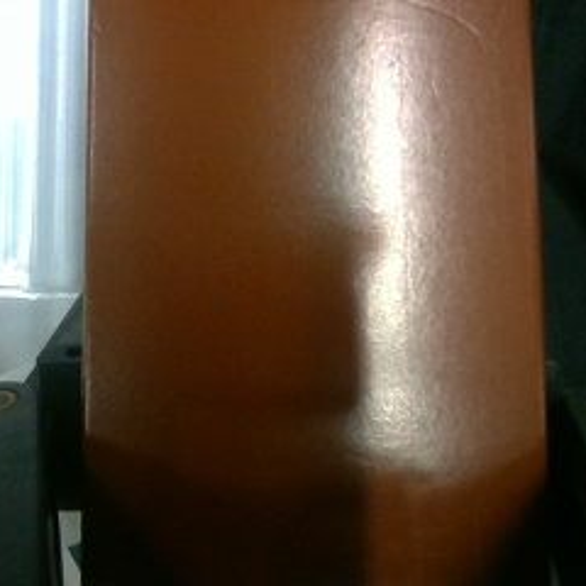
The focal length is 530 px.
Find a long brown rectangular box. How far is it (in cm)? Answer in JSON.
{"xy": [318, 396], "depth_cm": 6.4}
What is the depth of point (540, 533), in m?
0.066
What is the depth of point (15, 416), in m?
0.075
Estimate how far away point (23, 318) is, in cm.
21.3
